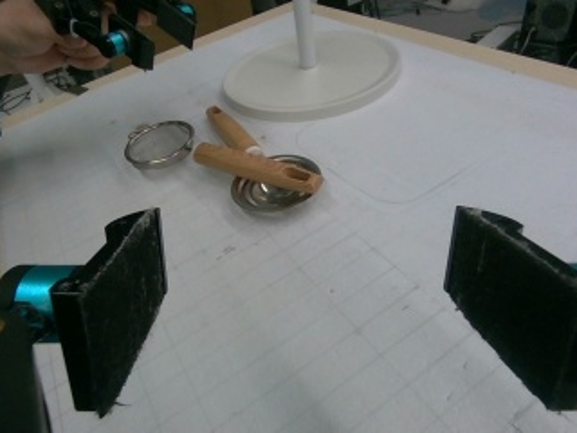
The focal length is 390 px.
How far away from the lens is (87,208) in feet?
1.149

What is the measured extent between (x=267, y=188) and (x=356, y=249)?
0.292 ft

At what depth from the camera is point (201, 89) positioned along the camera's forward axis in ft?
1.624

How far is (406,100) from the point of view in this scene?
1.307 ft

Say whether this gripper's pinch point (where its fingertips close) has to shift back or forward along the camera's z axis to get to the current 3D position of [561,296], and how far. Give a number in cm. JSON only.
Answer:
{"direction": "back", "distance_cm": 4.5}

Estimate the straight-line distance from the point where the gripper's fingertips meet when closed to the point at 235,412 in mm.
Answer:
137

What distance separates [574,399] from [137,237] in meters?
0.087

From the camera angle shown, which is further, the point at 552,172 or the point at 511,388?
the point at 552,172

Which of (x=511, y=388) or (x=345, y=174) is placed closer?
(x=511, y=388)

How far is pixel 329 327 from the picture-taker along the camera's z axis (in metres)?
0.232

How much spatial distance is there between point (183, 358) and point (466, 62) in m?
0.413

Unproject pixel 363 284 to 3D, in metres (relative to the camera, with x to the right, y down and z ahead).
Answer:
(0.047, 0.043, 0.250)

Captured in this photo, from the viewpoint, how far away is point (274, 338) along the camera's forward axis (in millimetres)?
231

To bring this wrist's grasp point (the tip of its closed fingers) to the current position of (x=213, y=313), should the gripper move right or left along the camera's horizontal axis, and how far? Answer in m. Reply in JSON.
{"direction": "left", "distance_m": 0.050}

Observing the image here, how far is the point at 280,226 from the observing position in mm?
297

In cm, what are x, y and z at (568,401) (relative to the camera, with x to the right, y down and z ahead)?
(4.9, 3.2, 7.1)

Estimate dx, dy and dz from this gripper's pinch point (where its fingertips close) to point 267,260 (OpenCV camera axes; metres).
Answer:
(-0.017, 0.025, 0.162)

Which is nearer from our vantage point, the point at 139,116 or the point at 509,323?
the point at 509,323

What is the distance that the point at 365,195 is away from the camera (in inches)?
12.09

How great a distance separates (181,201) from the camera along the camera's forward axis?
0.336m

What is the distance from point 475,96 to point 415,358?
28.0 centimetres

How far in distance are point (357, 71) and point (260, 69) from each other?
122 mm

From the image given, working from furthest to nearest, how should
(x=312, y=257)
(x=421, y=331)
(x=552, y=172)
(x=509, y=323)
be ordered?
1. (x=552, y=172)
2. (x=312, y=257)
3. (x=421, y=331)
4. (x=509, y=323)

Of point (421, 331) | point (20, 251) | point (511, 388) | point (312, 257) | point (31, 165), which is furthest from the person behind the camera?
point (31, 165)

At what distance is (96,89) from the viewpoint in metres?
0.553

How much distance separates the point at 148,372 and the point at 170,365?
0.044ft

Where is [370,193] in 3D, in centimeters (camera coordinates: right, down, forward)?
(6.3, -1.7, 30.7)
